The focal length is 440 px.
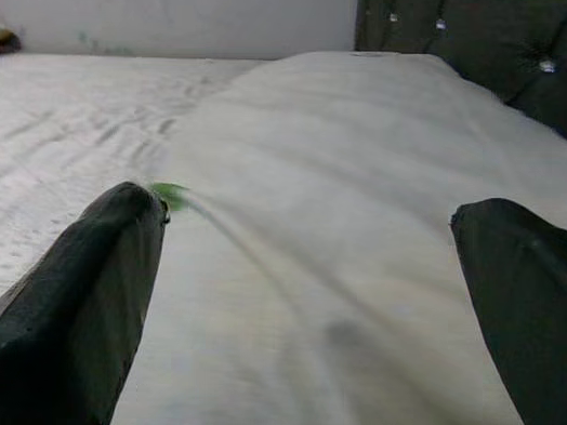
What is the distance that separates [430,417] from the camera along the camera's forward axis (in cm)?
13.4

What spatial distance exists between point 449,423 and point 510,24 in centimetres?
46.0

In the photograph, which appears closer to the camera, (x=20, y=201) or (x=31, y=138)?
(x=20, y=201)

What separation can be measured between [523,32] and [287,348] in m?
0.434

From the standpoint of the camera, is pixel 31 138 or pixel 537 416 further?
pixel 31 138

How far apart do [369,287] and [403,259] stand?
18 mm

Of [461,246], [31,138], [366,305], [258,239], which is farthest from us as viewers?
[31,138]

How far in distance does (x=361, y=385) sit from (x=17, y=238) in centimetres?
41.7

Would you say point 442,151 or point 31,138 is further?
point 31,138

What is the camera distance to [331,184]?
0.688ft

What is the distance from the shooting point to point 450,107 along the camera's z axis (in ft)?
0.925

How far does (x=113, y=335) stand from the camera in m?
0.073

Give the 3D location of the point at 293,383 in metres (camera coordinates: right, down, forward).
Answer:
(0.003, 0.056, 0.148)

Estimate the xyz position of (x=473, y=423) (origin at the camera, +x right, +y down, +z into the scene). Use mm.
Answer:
(53, 59, 128)

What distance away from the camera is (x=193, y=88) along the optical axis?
103.0cm

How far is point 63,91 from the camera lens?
97.5cm

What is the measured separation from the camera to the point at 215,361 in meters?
0.159

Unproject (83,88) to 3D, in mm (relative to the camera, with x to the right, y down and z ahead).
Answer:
(-465, -290, 1003)

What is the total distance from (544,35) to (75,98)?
85.8cm

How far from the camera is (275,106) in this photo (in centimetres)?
28.4

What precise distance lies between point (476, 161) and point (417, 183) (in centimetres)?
3.8

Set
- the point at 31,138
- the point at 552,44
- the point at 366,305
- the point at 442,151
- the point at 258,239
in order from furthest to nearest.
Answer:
the point at 31,138 → the point at 552,44 → the point at 442,151 → the point at 258,239 → the point at 366,305

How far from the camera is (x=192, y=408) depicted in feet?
0.499
